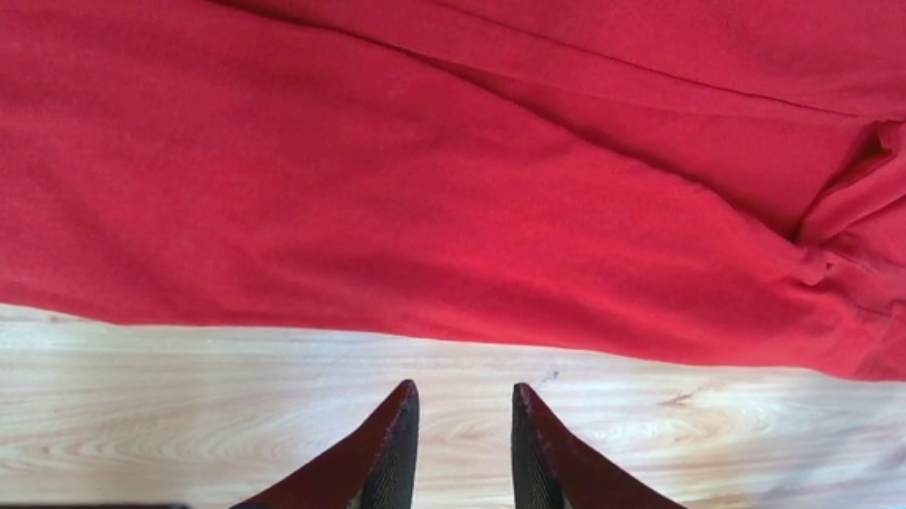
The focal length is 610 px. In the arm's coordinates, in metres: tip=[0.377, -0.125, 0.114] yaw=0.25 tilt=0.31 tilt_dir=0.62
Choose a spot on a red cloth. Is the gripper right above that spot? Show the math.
Red cloth: at (427, 136)
Going straight down, the gripper lands at: (388, 188)
Error right in the picture: about 0.015 m
Error up in the picture: about 0.019 m
Picture right, in the arm's axes = (cos(yaw), sin(yaw)) = (cos(0.25), sin(0.25)) = (0.969, 0.247)
Picture up, in the arm's axes = (-sin(yaw), cos(yaw)) = (-0.247, 0.969)
Move = error right * picture right + error up * picture up = 0.015 * (0.969, 0.247) + 0.019 * (-0.247, 0.969) = (0.010, 0.022) m
Goal = tip + move = (0.377, -0.125) + (0.010, 0.022) = (0.387, -0.103) m
Length of the move = sqrt(0.010^2 + 0.022^2) = 0.024 m
Lined up (within 0.02 m)? 0.024 >= 0.02, so no
